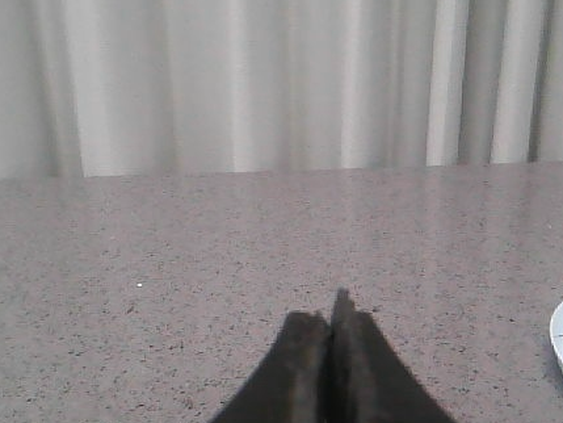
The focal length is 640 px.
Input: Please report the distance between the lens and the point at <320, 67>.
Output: 0.748 m.
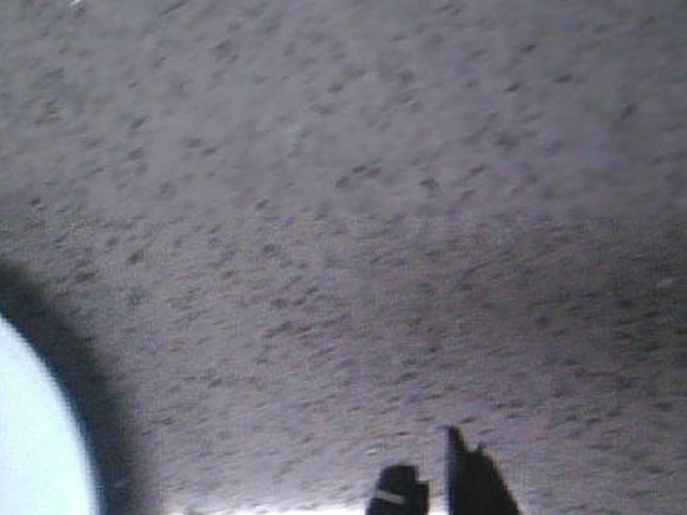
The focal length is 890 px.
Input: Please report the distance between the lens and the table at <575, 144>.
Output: 0.261 m.
